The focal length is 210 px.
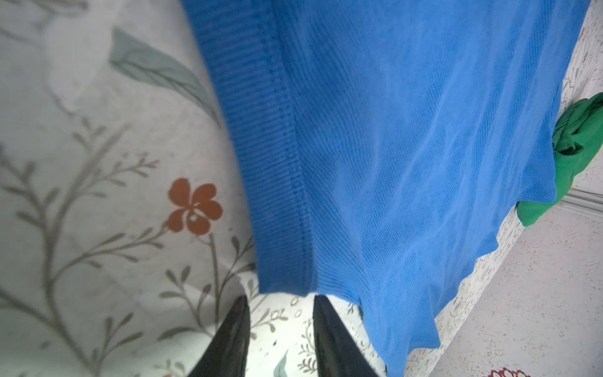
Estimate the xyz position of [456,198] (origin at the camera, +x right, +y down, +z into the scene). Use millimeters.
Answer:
(145, 9, 178)

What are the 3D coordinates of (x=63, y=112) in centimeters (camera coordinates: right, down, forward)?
(-5.1, -1.6, 4.8)

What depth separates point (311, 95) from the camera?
0.240ft

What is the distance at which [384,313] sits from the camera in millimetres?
174

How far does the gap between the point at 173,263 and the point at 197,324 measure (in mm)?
31

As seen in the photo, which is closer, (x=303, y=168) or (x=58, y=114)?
(x=58, y=114)

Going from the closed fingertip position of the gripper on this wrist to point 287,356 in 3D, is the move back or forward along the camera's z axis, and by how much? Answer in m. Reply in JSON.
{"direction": "forward", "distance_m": 0.036}

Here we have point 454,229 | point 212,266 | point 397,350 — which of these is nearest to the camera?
point 212,266

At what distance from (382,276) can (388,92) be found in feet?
0.377

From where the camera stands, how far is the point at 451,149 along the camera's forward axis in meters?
0.143

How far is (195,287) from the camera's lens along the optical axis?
0.262ft

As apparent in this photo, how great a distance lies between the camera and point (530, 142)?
25.6cm

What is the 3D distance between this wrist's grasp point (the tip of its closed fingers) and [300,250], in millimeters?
28

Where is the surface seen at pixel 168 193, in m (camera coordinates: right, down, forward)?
(-0.036, 0.002, 0.065)

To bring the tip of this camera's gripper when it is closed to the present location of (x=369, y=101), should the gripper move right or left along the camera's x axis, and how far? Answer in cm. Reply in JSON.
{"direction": "right", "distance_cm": 3.5}

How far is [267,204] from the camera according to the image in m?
0.078

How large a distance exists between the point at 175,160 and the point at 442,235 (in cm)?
22.1

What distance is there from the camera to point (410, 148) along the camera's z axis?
0.114 metres

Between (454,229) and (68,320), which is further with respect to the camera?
(454,229)

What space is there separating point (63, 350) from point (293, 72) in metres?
0.107

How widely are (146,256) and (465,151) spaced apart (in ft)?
0.679

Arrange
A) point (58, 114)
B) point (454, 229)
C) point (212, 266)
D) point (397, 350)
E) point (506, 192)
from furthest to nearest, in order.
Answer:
point (506, 192) → point (397, 350) → point (454, 229) → point (212, 266) → point (58, 114)

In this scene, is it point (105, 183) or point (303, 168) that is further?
point (303, 168)

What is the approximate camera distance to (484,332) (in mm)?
562

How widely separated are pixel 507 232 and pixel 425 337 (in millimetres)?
328

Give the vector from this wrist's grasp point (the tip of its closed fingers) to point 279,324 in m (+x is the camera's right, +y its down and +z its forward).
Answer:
(-0.002, 0.019, 0.021)

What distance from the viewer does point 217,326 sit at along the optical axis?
0.092 meters
